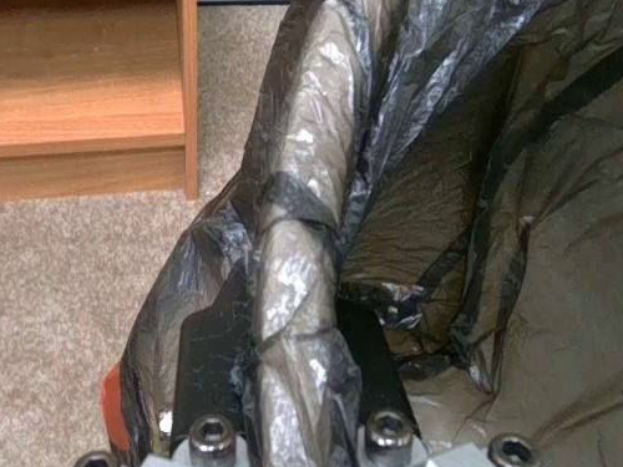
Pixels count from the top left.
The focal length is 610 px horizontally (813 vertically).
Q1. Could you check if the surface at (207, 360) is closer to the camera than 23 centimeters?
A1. Yes.

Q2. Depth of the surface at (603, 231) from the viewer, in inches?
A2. 9.2 inches.

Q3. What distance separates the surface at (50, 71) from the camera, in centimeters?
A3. 59.4 centimeters.

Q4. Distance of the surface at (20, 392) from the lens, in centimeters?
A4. 46.2 centimeters.

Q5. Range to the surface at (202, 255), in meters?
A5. 0.147 meters.

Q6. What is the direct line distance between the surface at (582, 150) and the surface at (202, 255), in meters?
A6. 0.145 meters.

